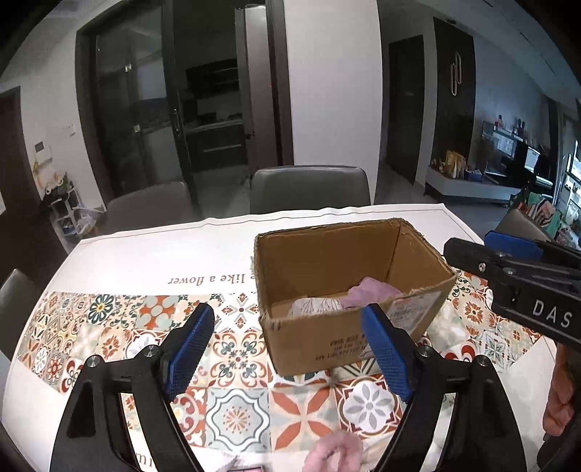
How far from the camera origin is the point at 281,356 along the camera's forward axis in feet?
0.746

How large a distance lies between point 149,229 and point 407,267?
0.719 meters

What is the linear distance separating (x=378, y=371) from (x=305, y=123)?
129.7cm

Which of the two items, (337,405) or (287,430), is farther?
(337,405)

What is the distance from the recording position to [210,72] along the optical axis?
7.692 ft

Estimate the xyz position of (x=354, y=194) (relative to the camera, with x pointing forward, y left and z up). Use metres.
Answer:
(0.647, -0.203, 0.159)

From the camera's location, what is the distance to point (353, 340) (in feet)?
0.755

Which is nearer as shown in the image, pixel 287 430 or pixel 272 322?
pixel 272 322

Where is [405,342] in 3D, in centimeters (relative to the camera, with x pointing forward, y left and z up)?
(7.7, -4.8, -3.9)

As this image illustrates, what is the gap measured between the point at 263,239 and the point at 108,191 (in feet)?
5.929

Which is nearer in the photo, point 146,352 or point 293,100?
point 146,352

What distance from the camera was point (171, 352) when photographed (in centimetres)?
7.3

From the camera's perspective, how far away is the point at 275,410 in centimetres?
23.9

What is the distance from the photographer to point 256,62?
105.2 cm

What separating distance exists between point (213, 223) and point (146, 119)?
122.1 centimetres

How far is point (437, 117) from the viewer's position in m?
1.725

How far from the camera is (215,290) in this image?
0.418m

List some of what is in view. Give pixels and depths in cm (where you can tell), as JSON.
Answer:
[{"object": "pink-purple towel", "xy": [374, 292], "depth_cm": 33.6}, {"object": "open cardboard box", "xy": [349, 327], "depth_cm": 20.9}, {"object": "white printed soft roll", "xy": [314, 307]}]
